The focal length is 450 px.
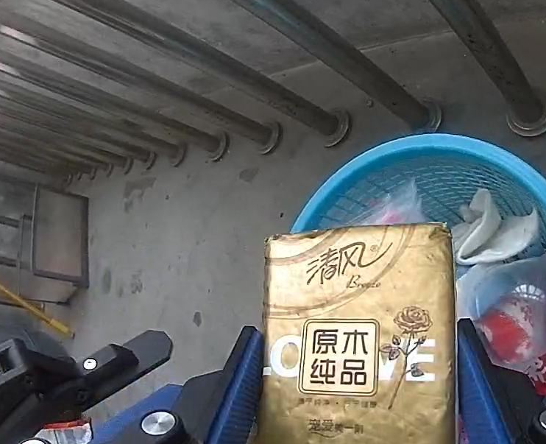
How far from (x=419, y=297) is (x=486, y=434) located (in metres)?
0.038

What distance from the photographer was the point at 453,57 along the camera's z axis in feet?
1.755

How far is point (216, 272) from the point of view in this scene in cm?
79.5

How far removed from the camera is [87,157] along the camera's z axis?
4.185ft

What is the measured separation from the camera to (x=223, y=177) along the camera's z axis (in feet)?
2.777

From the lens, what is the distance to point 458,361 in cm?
9.7

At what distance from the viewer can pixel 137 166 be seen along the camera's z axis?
1160mm

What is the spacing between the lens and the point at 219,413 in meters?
0.084

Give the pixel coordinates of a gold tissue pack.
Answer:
[358,364]

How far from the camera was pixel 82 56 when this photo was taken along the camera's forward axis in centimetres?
54.4

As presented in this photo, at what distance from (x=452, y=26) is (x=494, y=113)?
19.8 centimetres

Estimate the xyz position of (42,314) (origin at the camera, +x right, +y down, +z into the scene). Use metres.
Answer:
(-0.756, 0.290, 1.311)

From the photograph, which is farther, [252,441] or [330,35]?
[330,35]

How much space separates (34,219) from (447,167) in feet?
4.204

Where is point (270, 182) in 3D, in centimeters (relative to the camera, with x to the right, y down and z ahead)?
(-0.5, -6.3, 74.2)

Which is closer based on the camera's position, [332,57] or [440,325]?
[440,325]

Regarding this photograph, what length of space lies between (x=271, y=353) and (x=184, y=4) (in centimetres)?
62.3

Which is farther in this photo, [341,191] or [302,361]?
[341,191]
